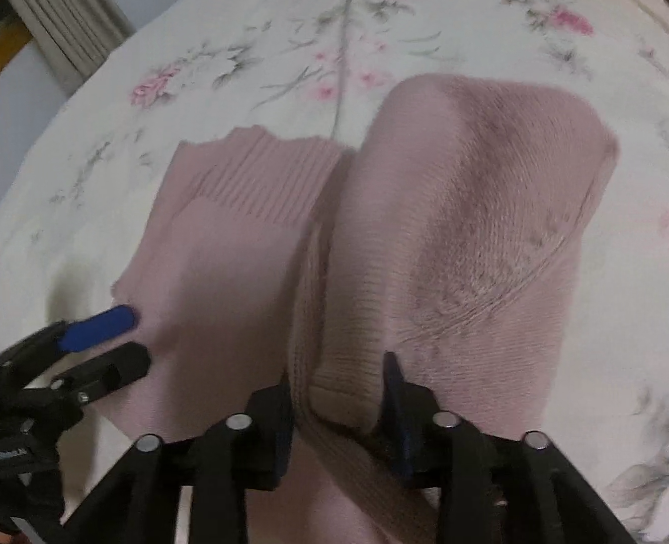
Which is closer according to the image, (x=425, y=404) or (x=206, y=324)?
(x=425, y=404)

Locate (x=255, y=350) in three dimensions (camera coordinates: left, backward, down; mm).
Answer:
(45, -167, 44)

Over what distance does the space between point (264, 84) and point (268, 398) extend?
347 millimetres

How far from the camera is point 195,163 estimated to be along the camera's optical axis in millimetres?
248

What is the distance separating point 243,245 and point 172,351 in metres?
0.086

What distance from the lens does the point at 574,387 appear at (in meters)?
0.144

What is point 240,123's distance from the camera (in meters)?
0.289

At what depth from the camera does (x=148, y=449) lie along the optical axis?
0.060m

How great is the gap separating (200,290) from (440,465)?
179 millimetres

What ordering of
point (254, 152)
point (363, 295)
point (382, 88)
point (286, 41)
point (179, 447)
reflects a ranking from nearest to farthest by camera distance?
point (179, 447)
point (363, 295)
point (254, 152)
point (382, 88)
point (286, 41)

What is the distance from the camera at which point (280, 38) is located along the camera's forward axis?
0.349 m

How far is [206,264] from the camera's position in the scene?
7.88 inches

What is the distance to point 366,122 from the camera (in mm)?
259

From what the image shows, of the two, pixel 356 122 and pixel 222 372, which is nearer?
pixel 222 372

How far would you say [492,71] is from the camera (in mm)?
266

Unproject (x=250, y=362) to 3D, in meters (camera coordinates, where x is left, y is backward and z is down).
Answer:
(0.048, -0.166, 0.051)

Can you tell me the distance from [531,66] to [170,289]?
45.1cm

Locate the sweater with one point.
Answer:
(466, 221)
